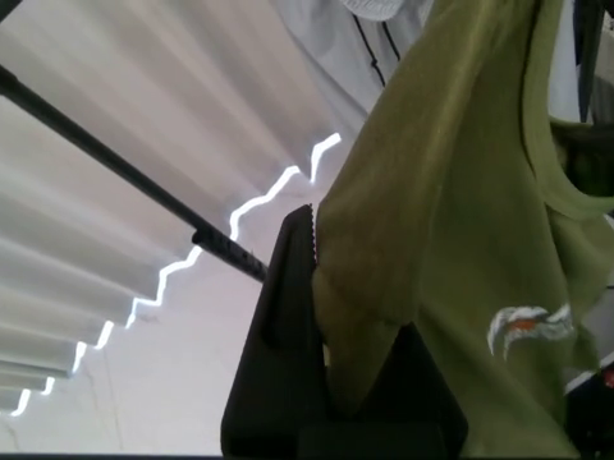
farther from viewpoint the point at (59, 366) vs the point at (253, 38):
the point at (59, 366)
range to the point at (101, 381):
1.6 m
camera depth of the point at (92, 79):
1.0 m
distance between the point at (253, 38) and the point at (70, 302):
1.1 m
the point at (275, 81) depth:
1.3 m
the point at (606, 373)-the point at (70, 302) closer to camera:
the point at (606, 373)
Distance (the point at (275, 81), the point at (92, 79)):
0.5 m
